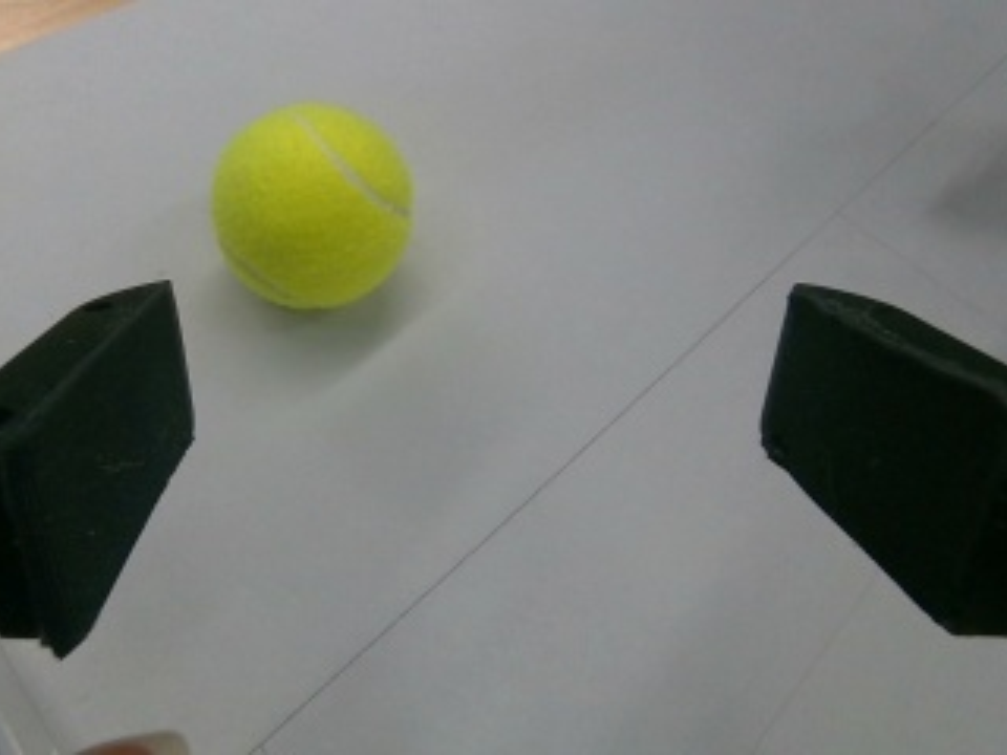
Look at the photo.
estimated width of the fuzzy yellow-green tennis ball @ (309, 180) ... 2.4 in
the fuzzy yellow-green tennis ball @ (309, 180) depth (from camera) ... 7.8 in
